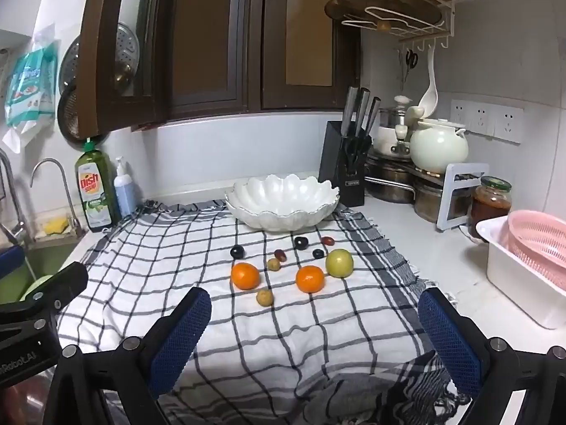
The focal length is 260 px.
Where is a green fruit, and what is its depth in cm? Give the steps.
Pixel: (339, 265)
Edges: (325, 263), (353, 263)
Size in pixels = 353 - 325 = 28 px
Actual size ≈ 4.6 cm
Depth = focal length * actual size / size in pixels = 260 * 4.6 / 28 = 42.7 cm
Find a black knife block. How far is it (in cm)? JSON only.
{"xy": [346, 176], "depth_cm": 68.9}
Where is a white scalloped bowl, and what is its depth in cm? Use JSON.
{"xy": [293, 203], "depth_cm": 71.4}
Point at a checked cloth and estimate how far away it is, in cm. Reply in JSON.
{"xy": [281, 380], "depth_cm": 28.5}
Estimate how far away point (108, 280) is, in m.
0.37
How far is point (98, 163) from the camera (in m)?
0.49
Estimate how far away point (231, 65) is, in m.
0.74
